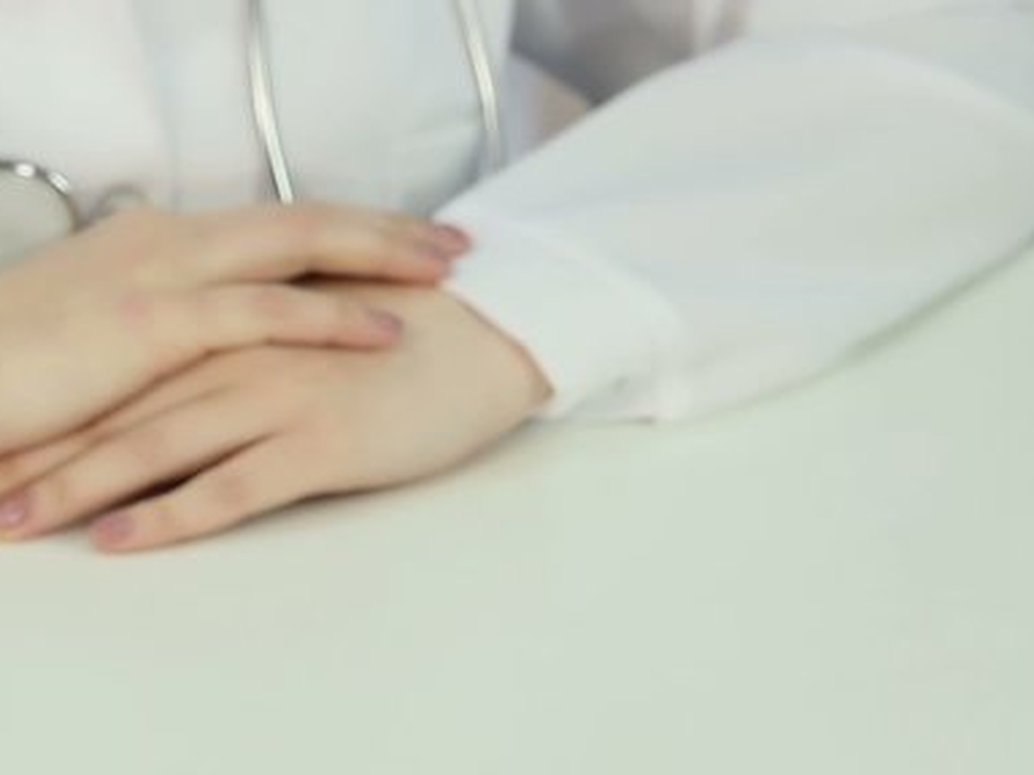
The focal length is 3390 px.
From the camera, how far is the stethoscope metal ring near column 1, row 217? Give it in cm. Roughly 97.5 centimetres
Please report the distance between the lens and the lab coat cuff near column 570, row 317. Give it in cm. Roughly 95.1 centimetres
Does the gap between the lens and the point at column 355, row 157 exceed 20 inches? Yes
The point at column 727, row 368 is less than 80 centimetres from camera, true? No
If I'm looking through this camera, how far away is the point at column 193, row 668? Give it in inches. Roughly 31.9 inches
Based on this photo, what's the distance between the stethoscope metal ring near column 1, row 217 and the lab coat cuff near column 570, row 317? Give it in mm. Roughly 167 millimetres
